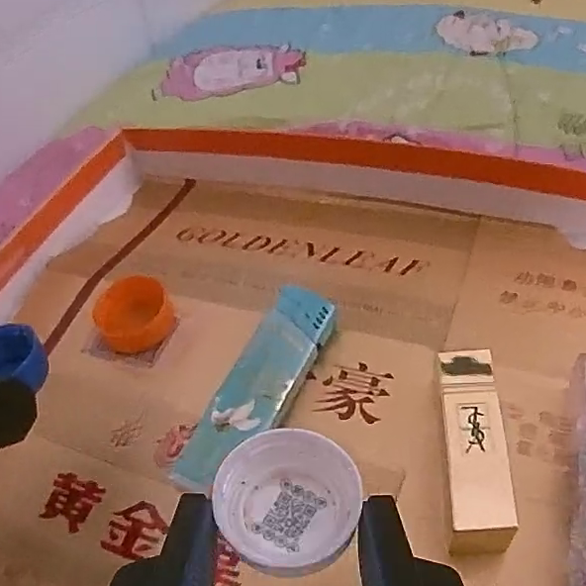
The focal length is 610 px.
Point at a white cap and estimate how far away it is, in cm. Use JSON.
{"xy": [289, 501], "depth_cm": 12.6}
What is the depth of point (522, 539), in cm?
16.3
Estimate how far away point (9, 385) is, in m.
0.15
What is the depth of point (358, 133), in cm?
32.1
